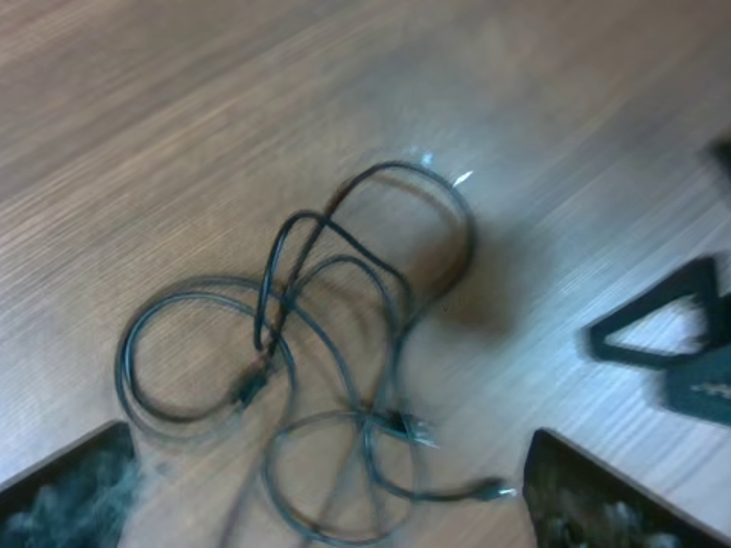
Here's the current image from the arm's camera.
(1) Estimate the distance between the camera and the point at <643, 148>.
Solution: Approx. 14.5 in.
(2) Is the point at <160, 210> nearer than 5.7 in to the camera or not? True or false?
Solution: False.
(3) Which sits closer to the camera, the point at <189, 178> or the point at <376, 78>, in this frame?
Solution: The point at <189, 178>.
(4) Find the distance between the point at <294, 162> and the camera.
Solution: Approx. 10.7 in.
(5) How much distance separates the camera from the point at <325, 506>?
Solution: Approx. 10.7 in.
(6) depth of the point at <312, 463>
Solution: Approx. 10.6 in.
